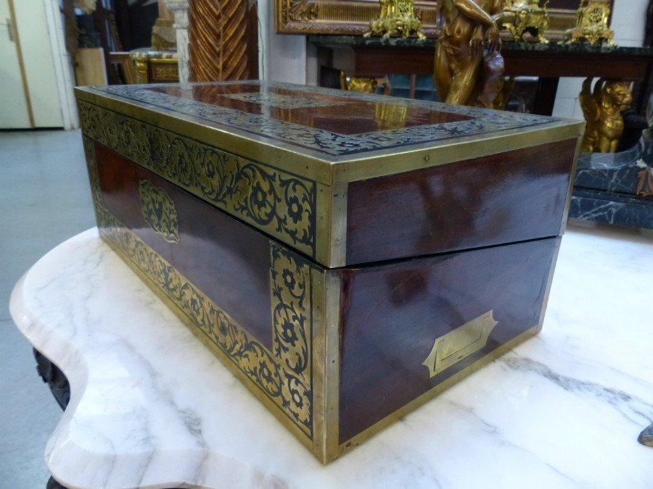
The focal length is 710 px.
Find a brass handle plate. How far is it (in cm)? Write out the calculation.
Position in the image: (459, 343)
Opposite edges: (426, 367), (493, 318)
Span in pixels = sqrt((493 - 426)^2 + (367 - 318)^2) = 83 px
Real span: about 7.6 cm
Distance from the camera = focal length * real span / span in pixels = 710 * 7.6 / 83 = 65.0 cm
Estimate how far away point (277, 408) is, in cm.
61.8
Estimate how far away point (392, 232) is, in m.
0.54
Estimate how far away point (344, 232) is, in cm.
51.6
